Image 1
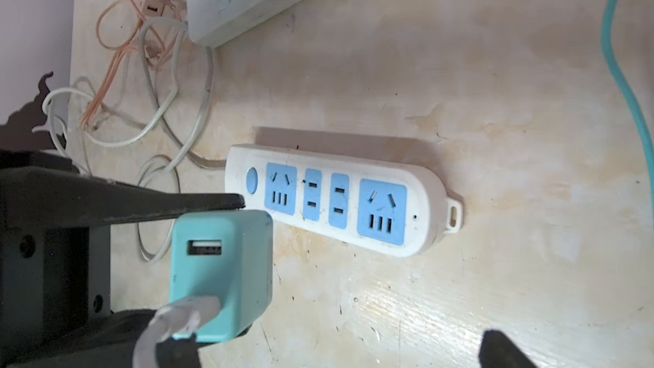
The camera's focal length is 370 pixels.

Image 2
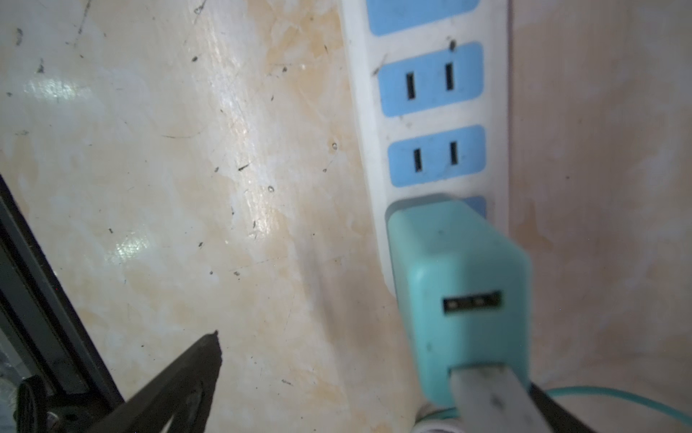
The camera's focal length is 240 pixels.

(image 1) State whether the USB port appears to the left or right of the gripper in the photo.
left
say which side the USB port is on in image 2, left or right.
right
